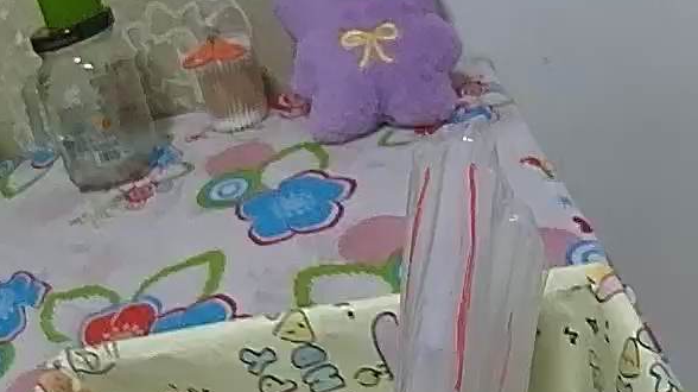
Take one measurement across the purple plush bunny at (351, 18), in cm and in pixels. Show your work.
True size ~ 12.1 cm
Edge pixels: (291, 31), (436, 1)
Size in pixels = sqrt((436 - 291)**2 + (31 - 1)**2) = 148 px
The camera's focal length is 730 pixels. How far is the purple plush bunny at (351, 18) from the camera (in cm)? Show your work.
Distance = focal length * true size / size in pixels = 730 * 12.1 / 148 = 59.7 cm
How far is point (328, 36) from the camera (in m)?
0.550
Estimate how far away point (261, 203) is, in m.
0.507
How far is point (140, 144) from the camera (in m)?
0.571
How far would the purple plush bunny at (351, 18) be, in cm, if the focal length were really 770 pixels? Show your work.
Distance = focal length * true size / size in pixels = 770 * 12.1 / 148 = 63.0 cm
